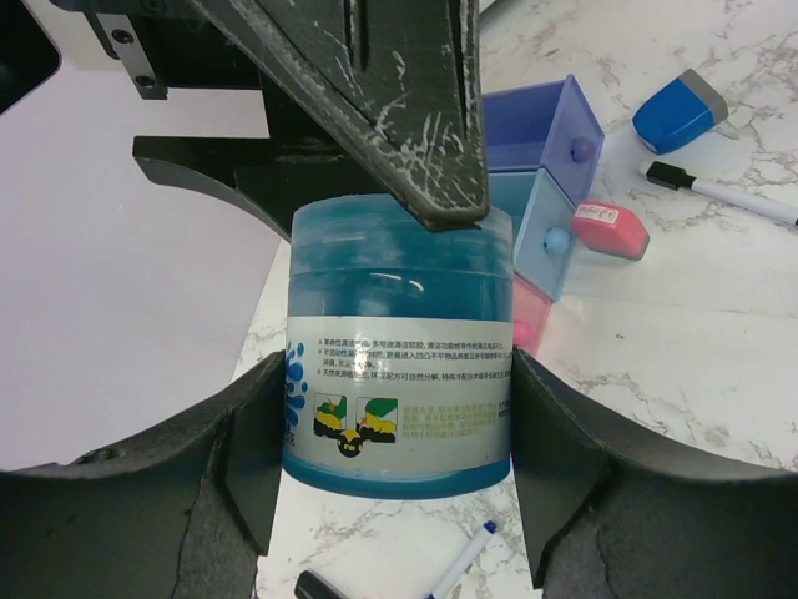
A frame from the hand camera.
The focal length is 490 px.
**Camera-to-pink eraser at (611, 230) range?**
It's roughly 32.6 centimetres from the lens.

**Could you tell me whether the pink eraser at (611, 230) would fit into a gap 8.6 centimetres wide? Return a boolean.**
true

